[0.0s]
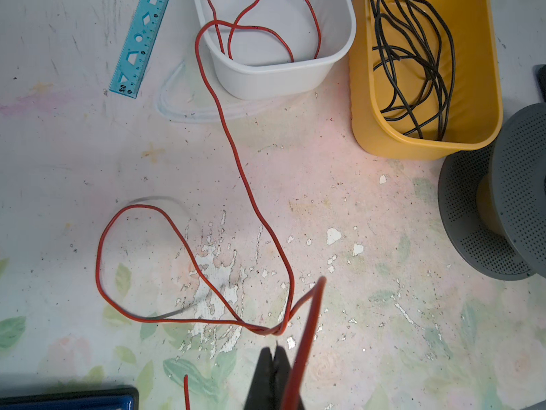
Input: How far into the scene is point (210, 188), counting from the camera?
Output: around 27.1 cm
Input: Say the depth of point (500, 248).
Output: around 31.6 cm
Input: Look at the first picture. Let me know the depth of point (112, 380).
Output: around 21.8 cm
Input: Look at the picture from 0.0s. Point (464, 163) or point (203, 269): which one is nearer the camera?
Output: point (203, 269)
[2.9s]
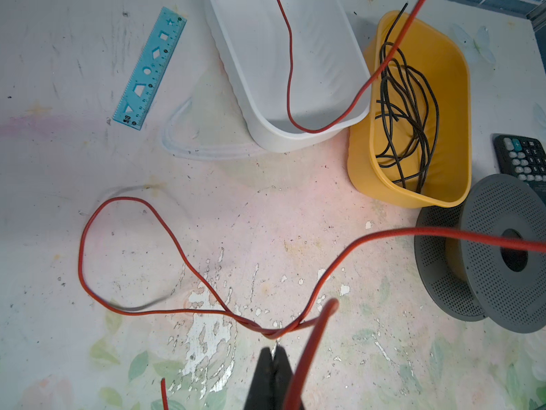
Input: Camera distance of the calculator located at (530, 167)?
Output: around 43.4 cm
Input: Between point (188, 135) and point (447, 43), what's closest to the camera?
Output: point (188, 135)
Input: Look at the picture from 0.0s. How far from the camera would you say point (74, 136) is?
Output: around 25.9 cm
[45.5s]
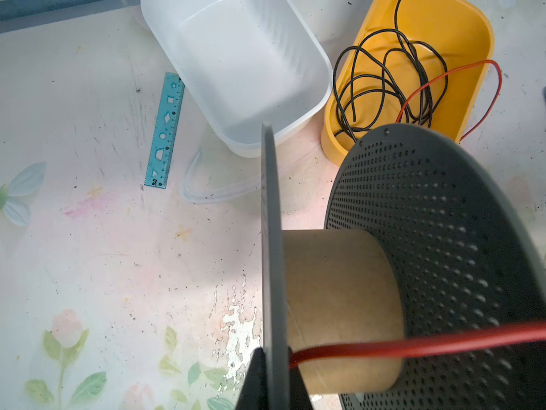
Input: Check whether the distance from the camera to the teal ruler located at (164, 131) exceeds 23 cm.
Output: yep
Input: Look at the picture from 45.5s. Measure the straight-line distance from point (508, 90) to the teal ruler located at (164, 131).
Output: around 53.2 cm
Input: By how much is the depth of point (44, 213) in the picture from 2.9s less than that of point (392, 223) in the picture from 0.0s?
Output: 6.7 cm
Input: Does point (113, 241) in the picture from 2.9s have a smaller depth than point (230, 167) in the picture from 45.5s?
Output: yep
